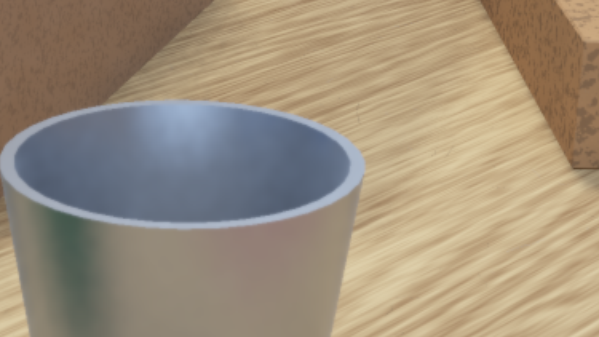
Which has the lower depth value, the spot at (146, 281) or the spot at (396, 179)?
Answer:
The spot at (146, 281)
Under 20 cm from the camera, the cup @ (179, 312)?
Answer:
No
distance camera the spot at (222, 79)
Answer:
Approx. 69.8 cm
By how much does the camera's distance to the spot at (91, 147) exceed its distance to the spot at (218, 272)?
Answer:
Approx. 5.6 cm
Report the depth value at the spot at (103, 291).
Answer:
Approx. 36.1 cm
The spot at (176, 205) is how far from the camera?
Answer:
Approx. 42.4 cm
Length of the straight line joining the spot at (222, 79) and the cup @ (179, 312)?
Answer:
Approx. 34.3 cm
